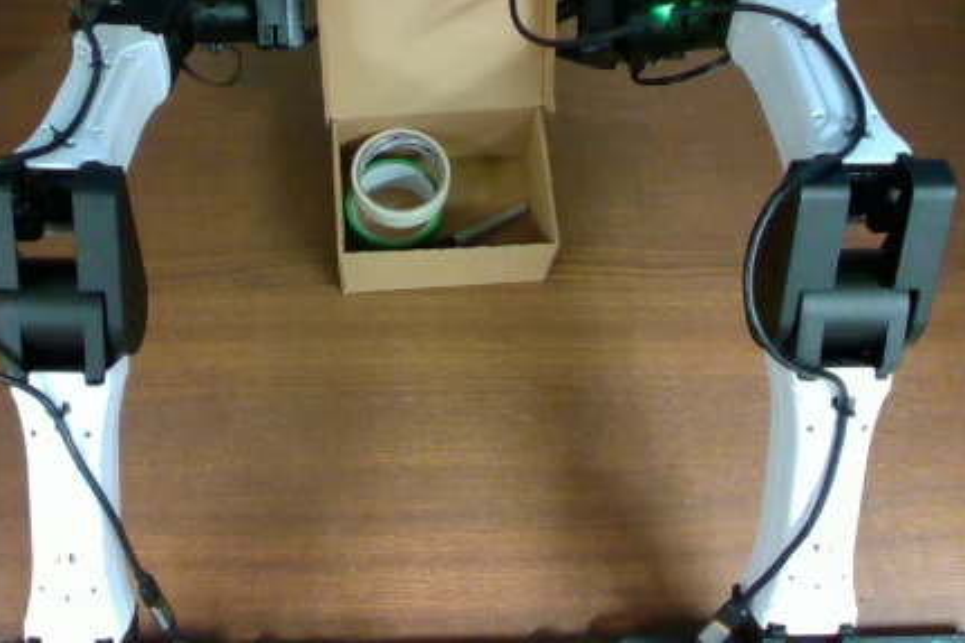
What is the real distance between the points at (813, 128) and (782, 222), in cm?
6.2
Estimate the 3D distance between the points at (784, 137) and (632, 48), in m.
0.220
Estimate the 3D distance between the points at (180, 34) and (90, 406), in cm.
30.0
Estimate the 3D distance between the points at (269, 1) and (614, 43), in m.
0.293
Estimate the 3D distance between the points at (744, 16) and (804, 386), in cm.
26.0
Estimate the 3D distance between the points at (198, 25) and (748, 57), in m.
0.436
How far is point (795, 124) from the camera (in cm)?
64.2
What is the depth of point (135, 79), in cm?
71.2
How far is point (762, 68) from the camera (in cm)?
69.8
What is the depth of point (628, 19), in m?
0.841
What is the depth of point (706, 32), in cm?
81.9
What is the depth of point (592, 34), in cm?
83.5
